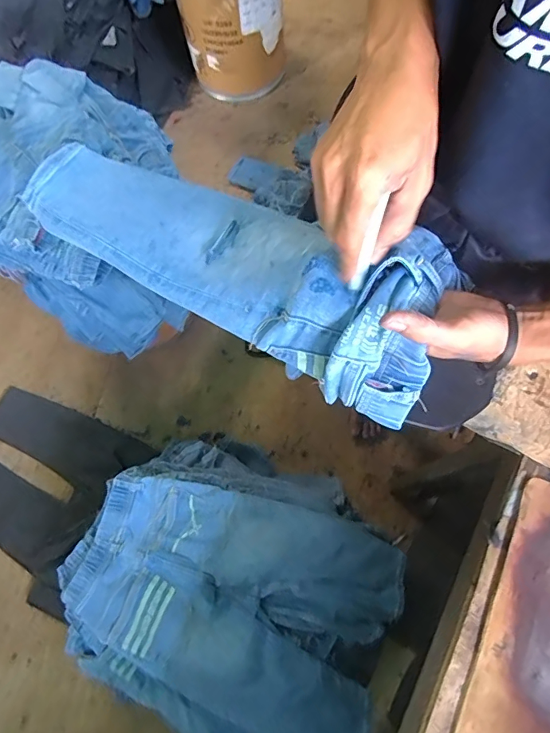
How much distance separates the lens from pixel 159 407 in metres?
1.348

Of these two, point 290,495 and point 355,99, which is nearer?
point 355,99

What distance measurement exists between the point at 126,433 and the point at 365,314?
43.40 inches

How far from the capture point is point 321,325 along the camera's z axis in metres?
0.394

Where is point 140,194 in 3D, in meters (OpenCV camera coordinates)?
(-0.162, -0.206, 0.547)

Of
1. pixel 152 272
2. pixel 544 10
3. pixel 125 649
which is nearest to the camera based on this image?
pixel 544 10

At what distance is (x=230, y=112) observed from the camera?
1.617 meters

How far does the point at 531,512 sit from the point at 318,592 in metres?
0.441

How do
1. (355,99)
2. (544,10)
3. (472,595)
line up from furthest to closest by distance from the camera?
1. (472,595)
2. (355,99)
3. (544,10)

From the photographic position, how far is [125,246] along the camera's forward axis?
0.519 metres

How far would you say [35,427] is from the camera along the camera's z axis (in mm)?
1355

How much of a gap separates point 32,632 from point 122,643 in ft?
1.934

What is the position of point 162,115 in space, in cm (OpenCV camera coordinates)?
(-39.6, -88.2, 160.7)

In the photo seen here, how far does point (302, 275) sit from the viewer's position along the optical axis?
0.393 m

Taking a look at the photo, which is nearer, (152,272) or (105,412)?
(152,272)

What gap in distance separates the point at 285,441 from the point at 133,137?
831 millimetres

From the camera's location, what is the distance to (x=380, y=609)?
0.787 meters

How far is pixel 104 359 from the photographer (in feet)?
4.551

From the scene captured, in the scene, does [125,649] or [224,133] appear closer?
[125,649]

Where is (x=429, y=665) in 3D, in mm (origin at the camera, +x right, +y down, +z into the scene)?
(161, 312, 478)

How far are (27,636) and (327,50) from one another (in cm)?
205.8

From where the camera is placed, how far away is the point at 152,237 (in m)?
0.524

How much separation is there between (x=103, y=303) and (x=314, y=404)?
630 mm
